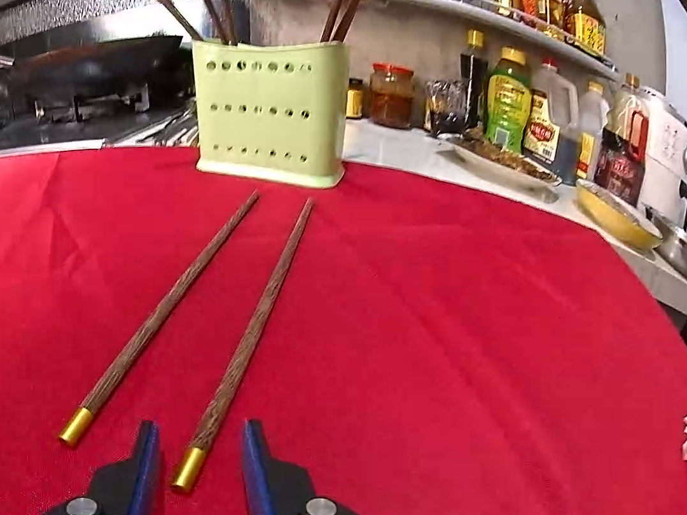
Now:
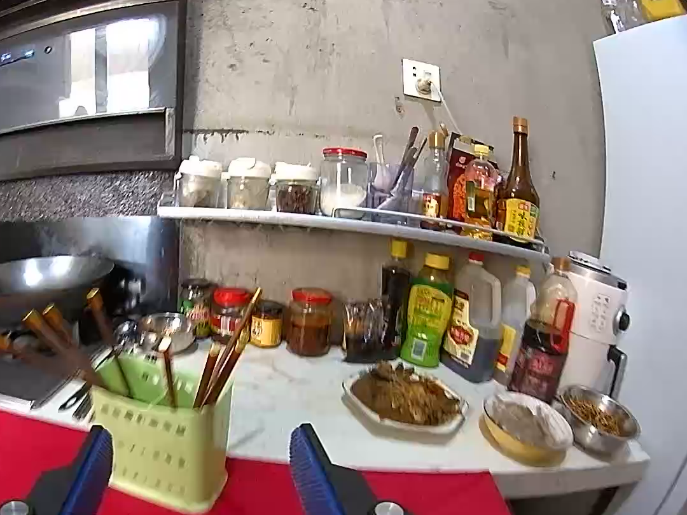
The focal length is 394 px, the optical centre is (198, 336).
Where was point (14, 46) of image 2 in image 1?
out of view
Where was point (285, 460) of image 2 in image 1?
[401, 168]
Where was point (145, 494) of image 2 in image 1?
[253, 173]
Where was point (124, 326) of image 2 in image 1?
hidden
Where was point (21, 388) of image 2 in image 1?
[89, 137]
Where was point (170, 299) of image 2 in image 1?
hidden
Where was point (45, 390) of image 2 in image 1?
[117, 134]
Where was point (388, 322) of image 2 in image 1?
[470, 105]
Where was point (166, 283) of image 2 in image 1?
hidden
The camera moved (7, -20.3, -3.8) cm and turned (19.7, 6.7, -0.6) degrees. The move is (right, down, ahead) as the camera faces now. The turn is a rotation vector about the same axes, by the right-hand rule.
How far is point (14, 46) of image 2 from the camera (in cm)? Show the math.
Same point in image 1: out of view, so can't triangulate
Depth: about 68.3 cm
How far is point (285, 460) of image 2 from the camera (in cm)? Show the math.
Same point in image 1: (401, 168)
Lens distortion: too large to triangulate
Depth: about 48.4 cm
